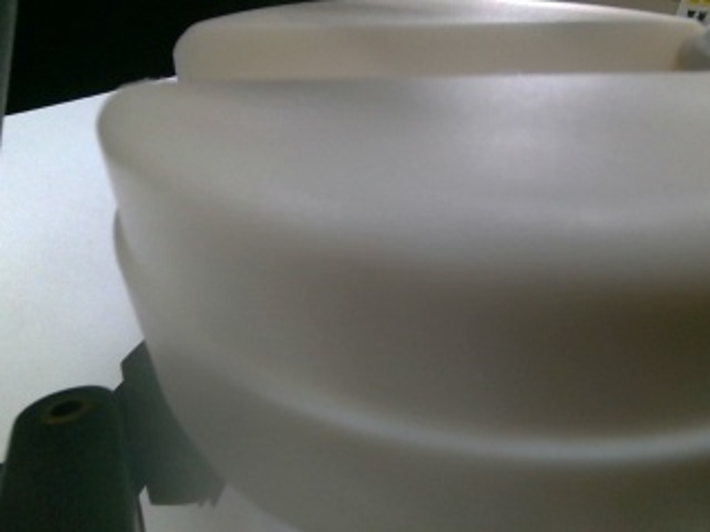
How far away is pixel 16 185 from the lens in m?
0.282

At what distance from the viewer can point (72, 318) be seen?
19.1 centimetres

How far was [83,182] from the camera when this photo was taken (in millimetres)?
282

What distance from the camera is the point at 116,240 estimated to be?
0.231m

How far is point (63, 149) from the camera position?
0.320 meters

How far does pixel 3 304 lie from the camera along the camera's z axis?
7.82 inches

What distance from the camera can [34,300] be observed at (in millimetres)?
200

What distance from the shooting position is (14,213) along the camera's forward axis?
0.838 feet

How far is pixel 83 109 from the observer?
0.380 meters

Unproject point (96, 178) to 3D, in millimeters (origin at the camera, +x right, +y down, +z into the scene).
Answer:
(-145, -49, 285)

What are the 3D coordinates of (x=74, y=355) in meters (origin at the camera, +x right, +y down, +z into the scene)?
(-0.096, 0.031, 0.175)

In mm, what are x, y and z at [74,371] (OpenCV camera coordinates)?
(-93, 35, 169)
